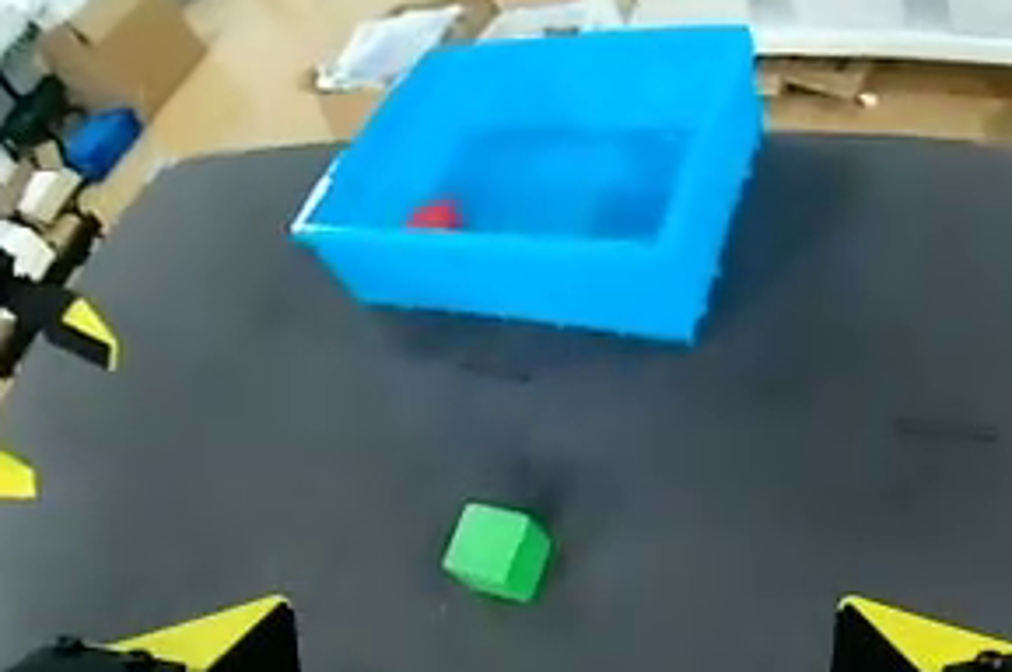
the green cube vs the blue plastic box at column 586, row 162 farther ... The blue plastic box.
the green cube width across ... 0.04 m.
